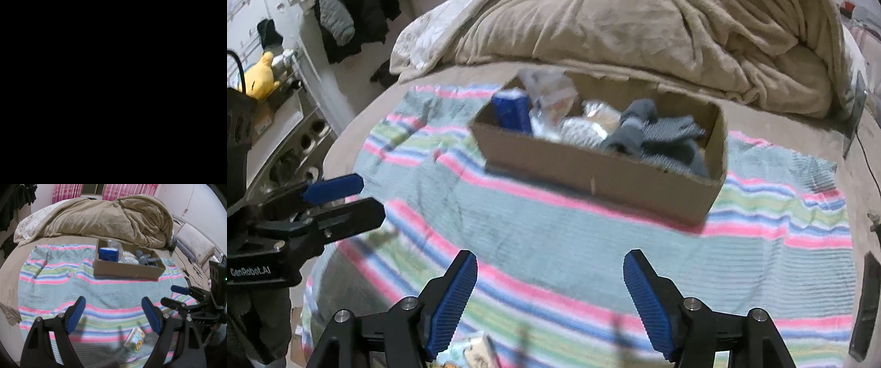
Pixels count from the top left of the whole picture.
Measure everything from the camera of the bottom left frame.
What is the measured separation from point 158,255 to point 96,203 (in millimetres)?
600

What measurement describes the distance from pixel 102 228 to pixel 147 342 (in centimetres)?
56.0

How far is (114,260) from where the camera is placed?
0.25 metres

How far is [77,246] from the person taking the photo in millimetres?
327

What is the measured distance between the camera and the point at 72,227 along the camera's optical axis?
40.5cm

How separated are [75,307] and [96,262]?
0.16 meters

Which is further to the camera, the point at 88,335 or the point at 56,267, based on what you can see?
the point at 56,267

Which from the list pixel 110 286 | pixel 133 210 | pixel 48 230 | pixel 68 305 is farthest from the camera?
pixel 133 210

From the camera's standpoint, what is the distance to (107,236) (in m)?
0.49

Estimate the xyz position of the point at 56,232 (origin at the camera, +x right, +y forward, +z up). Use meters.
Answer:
(-0.335, 0.387, 0.259)

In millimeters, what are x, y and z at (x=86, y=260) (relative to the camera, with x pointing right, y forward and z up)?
(-90, 289, 50)

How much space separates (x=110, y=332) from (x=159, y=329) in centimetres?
14.7

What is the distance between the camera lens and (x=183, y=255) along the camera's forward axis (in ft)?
2.78

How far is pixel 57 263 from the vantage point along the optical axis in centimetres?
27.7

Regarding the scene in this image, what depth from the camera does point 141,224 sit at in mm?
470

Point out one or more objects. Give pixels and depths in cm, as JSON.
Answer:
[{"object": "striped towel", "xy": [57, 283], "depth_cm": 22.8}, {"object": "blue packet", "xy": [108, 254], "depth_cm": 24.6}, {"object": "beige blanket", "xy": [106, 220], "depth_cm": 43.0}, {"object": "cardboard box", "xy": [126, 270], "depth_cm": 26.5}, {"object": "small printed packet", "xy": [135, 339], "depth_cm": 16.1}]

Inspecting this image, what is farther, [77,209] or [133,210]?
[133,210]

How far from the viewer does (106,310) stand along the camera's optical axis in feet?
0.71
